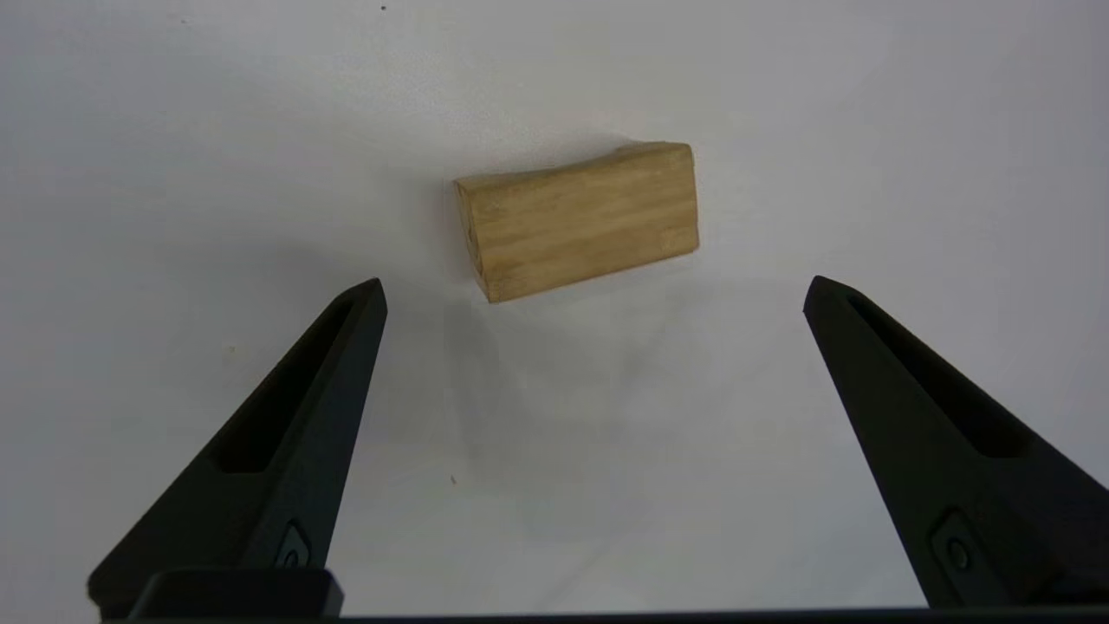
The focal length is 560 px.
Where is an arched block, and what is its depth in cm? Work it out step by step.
Pixel: (580, 222)
Edges: (572, 164), (595, 277)
Size in the image = √((595 − 572)² + (277 − 164)²) = 115 px
True size ≈ 2.9 cm
Depth = focal length × true size / size in the image = 560 × 2.9 / 115 = 14.1 cm
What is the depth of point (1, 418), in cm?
14.1
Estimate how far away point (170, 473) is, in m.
0.16
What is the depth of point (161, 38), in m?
0.13
